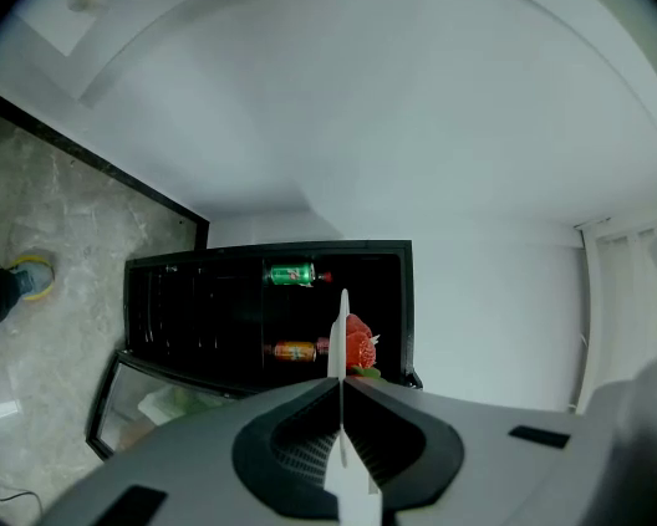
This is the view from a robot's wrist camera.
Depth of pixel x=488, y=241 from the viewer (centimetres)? About 80.1 cm.
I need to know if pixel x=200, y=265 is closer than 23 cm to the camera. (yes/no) no
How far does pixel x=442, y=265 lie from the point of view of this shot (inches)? Roughly 32.0 in.
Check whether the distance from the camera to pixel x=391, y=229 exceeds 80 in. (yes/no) no
